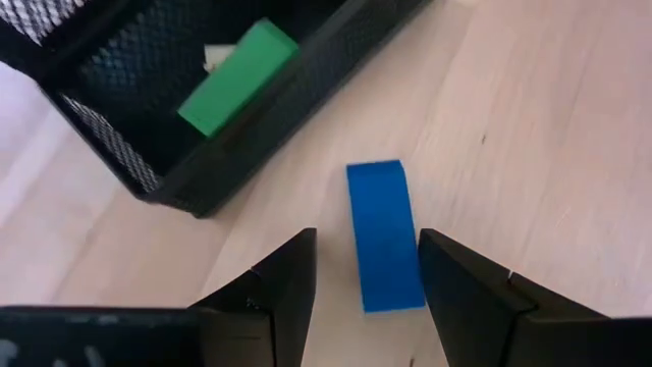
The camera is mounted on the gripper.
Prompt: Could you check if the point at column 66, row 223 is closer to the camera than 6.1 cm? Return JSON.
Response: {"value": false}

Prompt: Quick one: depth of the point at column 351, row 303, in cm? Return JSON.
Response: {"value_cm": 11.0}

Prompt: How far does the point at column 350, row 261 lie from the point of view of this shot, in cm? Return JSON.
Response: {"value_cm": 11.3}

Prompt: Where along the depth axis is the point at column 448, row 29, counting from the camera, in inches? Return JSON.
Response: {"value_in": 5.2}

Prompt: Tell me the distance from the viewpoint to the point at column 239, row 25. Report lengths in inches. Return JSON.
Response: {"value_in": 5.0}

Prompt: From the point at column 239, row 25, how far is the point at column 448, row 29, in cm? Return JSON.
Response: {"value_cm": 8.3}

